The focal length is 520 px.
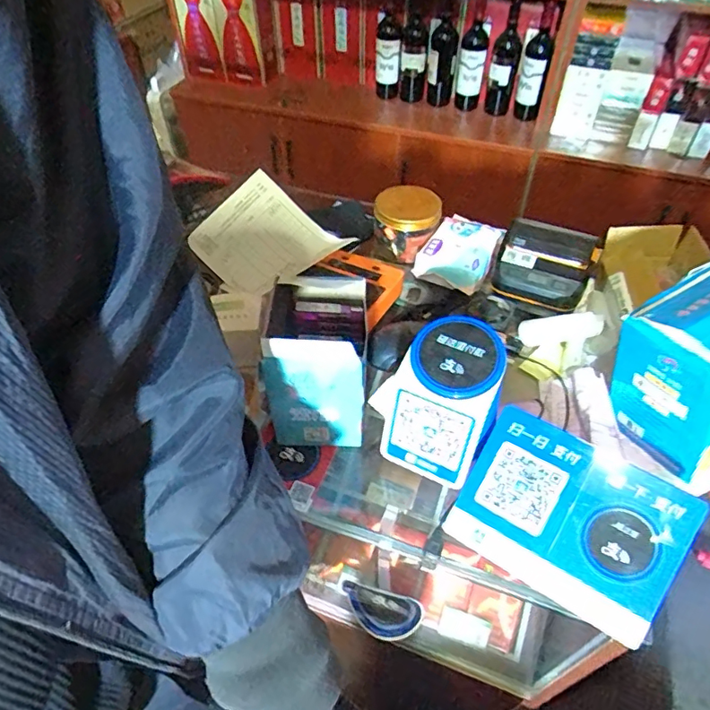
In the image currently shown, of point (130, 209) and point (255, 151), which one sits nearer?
point (130, 209)

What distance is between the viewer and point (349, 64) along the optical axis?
5.283 ft

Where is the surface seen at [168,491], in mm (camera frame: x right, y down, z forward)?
(-101, 74, 281)

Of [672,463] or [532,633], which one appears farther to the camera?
[532,633]

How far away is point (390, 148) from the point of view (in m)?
1.59

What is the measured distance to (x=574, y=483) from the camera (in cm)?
41.3

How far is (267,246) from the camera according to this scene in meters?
0.64

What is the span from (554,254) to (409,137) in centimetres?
108.9

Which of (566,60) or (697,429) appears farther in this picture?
(566,60)

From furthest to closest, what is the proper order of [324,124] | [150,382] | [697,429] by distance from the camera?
[324,124] > [697,429] > [150,382]

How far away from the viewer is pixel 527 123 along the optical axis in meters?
1.48

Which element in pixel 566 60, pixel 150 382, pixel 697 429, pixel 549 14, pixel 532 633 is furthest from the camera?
pixel 566 60

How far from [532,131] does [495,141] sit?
0.365 ft

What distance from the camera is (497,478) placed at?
0.44 m

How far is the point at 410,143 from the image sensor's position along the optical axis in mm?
1545

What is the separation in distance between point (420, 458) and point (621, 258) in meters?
0.36

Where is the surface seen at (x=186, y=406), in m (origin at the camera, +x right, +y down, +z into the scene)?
(-0.090, 0.028, 0.279)

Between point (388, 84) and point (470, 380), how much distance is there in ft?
4.69

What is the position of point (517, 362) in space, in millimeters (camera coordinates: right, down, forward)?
(175, 8, 562)

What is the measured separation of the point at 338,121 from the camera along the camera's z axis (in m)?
1.69

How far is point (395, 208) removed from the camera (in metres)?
0.67

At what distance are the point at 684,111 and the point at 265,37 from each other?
1.20m

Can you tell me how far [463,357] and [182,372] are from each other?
0.767 ft
